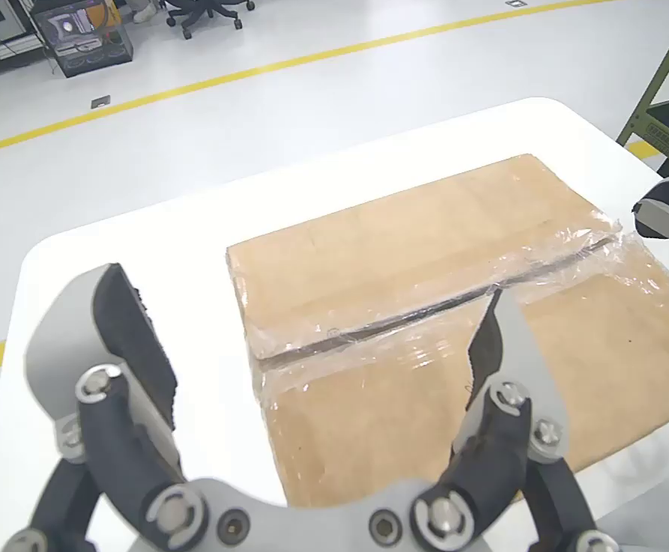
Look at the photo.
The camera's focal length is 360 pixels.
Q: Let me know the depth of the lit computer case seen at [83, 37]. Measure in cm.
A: about 218 cm
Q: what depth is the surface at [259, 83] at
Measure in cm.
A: about 209 cm
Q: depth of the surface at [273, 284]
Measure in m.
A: about 0.28 m
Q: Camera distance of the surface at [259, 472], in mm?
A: about 353 mm
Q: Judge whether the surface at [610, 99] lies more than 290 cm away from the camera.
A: no
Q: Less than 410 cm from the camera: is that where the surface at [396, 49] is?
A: yes
